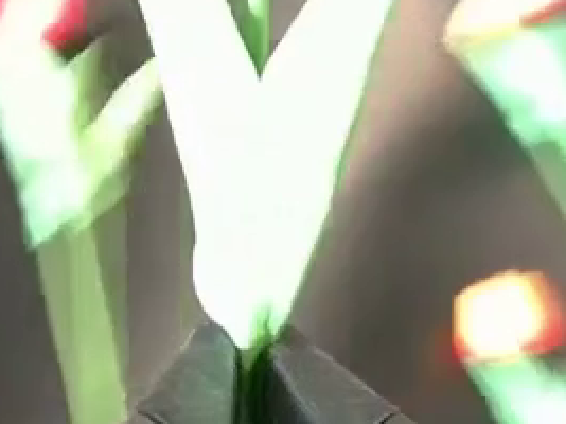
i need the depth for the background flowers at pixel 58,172 About 0.327 m.
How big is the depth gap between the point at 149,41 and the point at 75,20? Something like 0.062 m.
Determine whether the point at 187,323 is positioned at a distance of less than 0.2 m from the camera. No
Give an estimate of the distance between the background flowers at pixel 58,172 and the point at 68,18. That's roughly 0.093 m.
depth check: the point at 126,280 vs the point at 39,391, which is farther I'd go with the point at 126,280.
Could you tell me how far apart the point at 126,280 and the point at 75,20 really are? Close to 0.150 m.
